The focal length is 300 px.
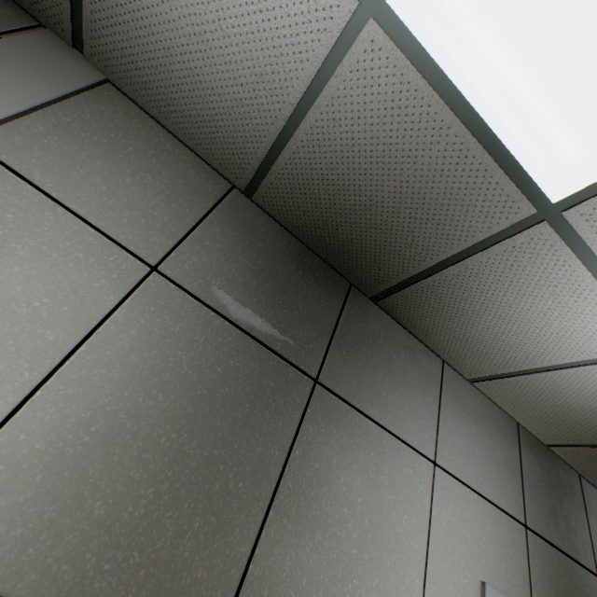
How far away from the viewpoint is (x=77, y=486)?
909 millimetres

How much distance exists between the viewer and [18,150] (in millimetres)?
1161

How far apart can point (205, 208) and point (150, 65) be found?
643 millimetres

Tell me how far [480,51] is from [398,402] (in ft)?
5.29

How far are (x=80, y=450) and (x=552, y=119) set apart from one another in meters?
1.86

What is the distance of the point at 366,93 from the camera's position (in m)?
1.12

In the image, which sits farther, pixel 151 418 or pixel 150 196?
pixel 150 196

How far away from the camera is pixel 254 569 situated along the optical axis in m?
1.07

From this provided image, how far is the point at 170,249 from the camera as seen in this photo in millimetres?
1348

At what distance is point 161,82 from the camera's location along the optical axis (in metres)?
1.38

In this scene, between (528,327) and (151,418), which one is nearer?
(151,418)

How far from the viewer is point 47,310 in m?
1.03

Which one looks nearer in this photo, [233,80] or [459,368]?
[233,80]

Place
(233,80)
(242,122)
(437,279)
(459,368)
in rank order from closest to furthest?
(233,80) < (242,122) < (437,279) < (459,368)

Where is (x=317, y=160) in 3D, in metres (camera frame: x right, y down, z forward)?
(0.09, -0.64, 1.38)

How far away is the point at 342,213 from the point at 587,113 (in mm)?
917

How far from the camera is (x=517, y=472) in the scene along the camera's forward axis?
84.0 inches

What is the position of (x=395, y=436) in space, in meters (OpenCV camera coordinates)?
(0.54, 0.76, 1.65)

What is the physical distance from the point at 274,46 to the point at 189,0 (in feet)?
1.17

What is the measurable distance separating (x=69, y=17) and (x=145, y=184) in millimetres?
770

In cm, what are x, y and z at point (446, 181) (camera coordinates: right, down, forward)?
(62, -49, 124)

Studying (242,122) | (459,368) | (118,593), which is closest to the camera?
(118,593)

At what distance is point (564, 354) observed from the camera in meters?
1.68
